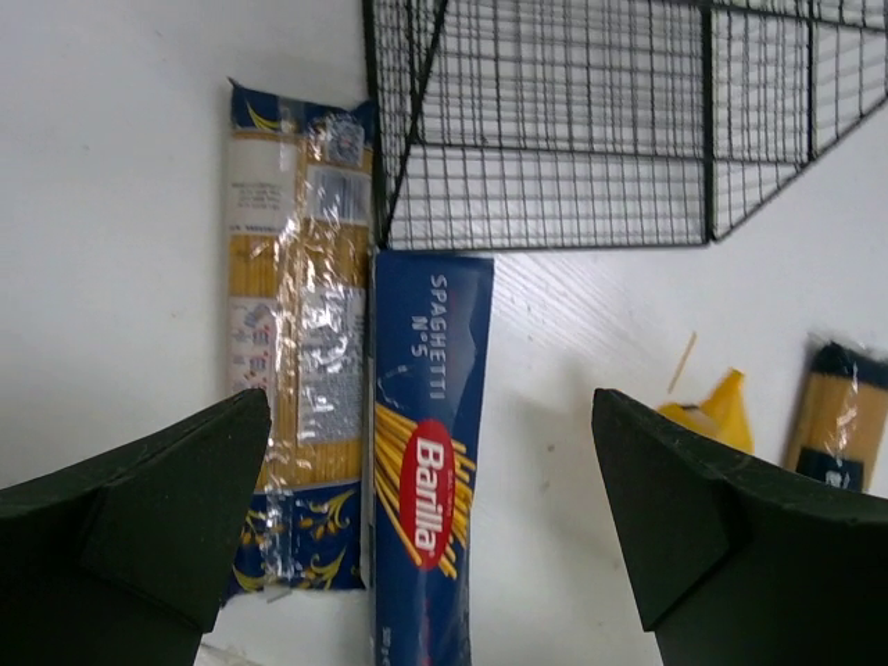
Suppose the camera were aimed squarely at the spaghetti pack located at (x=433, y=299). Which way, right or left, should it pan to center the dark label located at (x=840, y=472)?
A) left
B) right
B)

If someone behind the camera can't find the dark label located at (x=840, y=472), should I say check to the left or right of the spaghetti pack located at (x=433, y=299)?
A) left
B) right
B)

